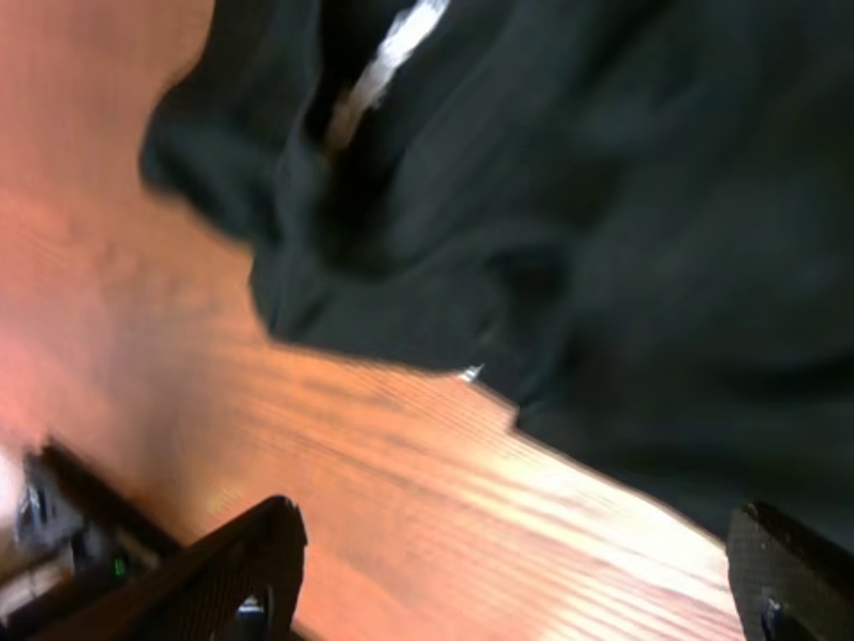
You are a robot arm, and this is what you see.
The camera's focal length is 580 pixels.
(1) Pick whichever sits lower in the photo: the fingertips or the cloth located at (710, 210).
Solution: the fingertips
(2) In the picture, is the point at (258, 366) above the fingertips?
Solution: yes
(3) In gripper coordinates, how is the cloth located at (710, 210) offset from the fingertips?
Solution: right: 5.1cm / up: 3.4cm / forward: 7.6cm
